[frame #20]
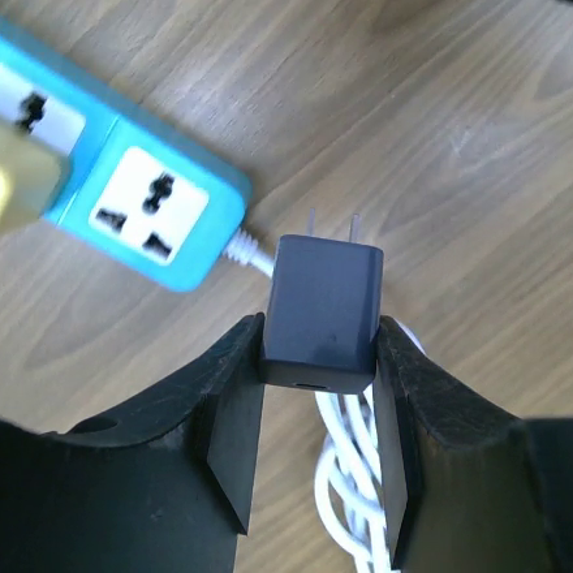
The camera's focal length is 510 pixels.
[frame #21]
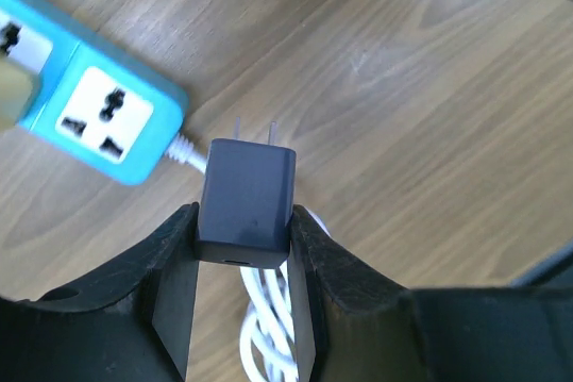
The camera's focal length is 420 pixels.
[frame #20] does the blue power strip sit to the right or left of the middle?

left

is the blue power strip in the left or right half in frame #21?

left

